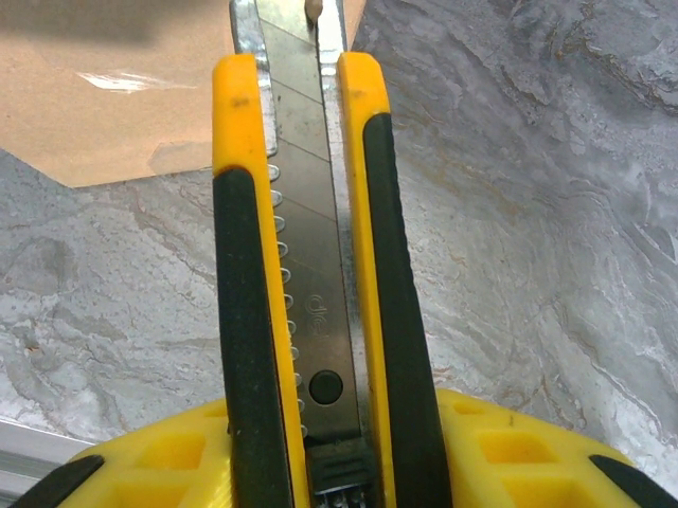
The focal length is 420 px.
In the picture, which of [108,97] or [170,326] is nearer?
[108,97]

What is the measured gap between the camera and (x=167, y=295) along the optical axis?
21.4cm

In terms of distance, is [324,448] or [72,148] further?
[72,148]

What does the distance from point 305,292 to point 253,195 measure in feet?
0.07

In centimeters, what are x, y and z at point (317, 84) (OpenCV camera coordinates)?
(-0.4, -3.2, 7.9)

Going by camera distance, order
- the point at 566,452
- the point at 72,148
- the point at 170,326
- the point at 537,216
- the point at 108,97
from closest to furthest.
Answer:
1. the point at 566,452
2. the point at 108,97
3. the point at 72,148
4. the point at 170,326
5. the point at 537,216

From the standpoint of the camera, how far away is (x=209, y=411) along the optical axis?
76mm

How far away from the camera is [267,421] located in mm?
61

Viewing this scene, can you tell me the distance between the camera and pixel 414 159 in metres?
0.25

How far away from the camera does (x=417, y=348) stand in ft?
0.22

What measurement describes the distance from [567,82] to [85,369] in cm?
33.9

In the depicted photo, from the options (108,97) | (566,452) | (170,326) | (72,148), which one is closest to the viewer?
(566,452)

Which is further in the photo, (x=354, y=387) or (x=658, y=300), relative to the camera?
(x=658, y=300)

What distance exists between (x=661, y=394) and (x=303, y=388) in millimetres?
287

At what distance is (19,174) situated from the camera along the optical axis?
0.21m

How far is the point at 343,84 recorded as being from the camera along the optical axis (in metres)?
0.07

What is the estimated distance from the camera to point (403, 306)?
67 millimetres

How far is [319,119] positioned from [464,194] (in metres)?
0.19

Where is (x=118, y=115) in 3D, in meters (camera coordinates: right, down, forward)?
(-0.080, -0.050, 0.147)

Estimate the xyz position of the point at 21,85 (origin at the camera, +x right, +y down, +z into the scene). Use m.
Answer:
(-0.094, -0.050, 0.120)

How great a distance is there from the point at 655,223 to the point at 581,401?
0.13 m

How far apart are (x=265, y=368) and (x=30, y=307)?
0.20 m

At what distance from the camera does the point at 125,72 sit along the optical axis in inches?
4.99
